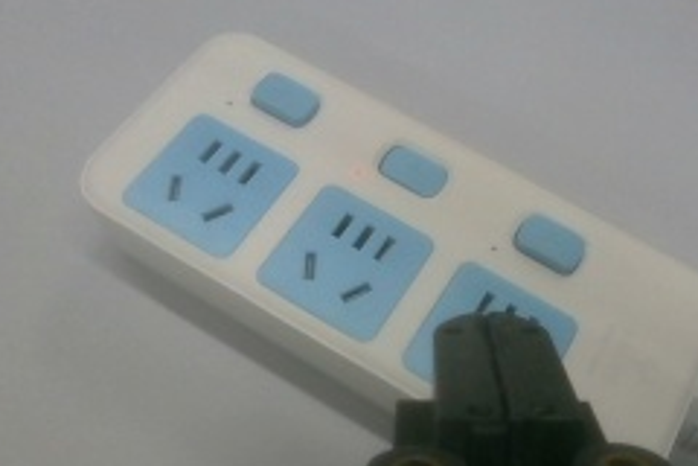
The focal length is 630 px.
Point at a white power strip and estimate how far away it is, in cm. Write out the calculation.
Pixel: (312, 211)
Endpoints: (131, 120), (681, 413)
Span in pixels = sqrt((681 - 131)^2 + (413 - 120)^2) = 623 px
Physical span: about 16.4 cm
Distance from the camera = focal length * physical span / span in pixels = 630 * 16.4 / 623 = 16.6 cm
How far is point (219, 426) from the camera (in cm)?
17.3
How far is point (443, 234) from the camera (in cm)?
16.7
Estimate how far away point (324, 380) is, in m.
0.180
